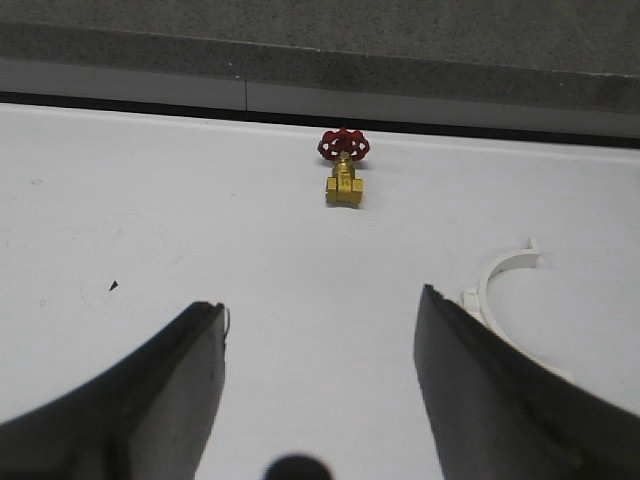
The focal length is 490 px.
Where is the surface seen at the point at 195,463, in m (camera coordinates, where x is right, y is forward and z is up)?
(-0.025, 0.098, -0.049)

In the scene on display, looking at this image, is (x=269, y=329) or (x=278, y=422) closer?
(x=278, y=422)

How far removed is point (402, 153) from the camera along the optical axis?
534 mm

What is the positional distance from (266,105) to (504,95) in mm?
254

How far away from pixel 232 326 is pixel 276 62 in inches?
10.45

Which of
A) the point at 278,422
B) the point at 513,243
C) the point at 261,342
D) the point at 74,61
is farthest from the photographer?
the point at 74,61

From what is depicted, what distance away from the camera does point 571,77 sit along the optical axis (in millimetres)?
498

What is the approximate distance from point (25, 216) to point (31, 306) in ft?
0.321

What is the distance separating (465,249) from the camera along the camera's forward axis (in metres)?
0.450

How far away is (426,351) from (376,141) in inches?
17.54

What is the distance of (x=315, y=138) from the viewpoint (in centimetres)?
54.0

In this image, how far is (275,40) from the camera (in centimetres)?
48.3

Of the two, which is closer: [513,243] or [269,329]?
[269,329]

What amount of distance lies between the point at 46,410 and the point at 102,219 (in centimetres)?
39.9

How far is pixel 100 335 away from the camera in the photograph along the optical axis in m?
0.364

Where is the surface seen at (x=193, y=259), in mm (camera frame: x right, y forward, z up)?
(-108, 417, -35)

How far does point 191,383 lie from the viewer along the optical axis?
0.093 metres

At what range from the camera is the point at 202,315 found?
0.108m

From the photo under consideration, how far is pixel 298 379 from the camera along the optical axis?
353 mm

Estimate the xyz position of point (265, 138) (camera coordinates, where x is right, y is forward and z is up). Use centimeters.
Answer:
(-6.0, 53.2, 8.6)

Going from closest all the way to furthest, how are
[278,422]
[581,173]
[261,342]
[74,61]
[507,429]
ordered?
[507,429] → [278,422] → [261,342] → [74,61] → [581,173]

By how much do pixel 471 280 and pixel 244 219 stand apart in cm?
20.9

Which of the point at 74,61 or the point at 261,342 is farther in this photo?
the point at 74,61
